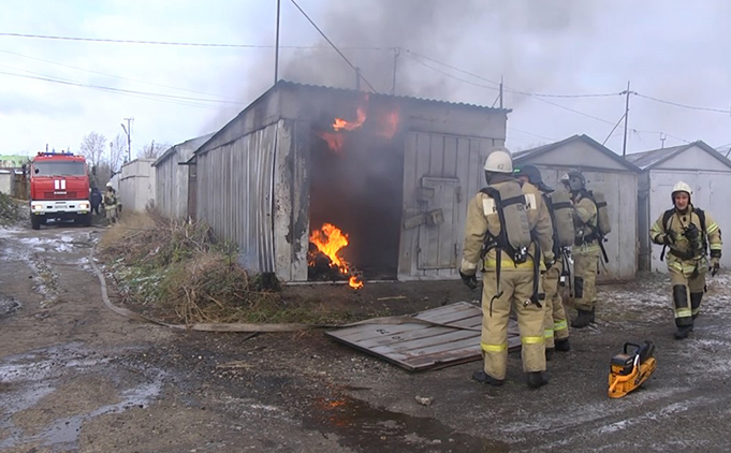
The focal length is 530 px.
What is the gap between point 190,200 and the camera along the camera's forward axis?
45.3 ft

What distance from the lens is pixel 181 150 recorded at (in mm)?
17811

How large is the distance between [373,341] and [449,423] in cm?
204

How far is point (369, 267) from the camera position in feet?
27.3

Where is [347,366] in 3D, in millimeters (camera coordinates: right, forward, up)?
(-178, 5130, -1359)

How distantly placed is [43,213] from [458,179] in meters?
16.2

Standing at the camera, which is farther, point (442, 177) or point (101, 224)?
point (101, 224)

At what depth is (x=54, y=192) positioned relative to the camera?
1866 centimetres

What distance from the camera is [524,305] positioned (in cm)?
452

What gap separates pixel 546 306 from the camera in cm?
509

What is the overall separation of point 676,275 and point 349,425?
4.84m

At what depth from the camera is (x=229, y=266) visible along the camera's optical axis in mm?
7553

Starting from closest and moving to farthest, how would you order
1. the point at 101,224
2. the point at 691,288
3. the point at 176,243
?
the point at 691,288
the point at 176,243
the point at 101,224

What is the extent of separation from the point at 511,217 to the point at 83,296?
696 centimetres

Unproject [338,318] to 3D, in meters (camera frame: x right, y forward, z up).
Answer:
(-0.36, 7.02, -1.22)

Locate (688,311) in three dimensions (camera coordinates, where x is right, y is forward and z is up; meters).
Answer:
(3.79, 6.29, -1.00)

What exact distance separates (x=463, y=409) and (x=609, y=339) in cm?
314

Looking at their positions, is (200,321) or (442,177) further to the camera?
(442,177)

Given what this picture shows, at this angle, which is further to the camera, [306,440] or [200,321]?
[200,321]

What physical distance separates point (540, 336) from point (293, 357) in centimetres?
242

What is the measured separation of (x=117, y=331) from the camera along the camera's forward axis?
638 centimetres

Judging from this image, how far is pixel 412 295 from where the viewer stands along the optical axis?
8092 mm

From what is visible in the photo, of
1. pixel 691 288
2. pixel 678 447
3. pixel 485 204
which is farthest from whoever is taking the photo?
pixel 691 288
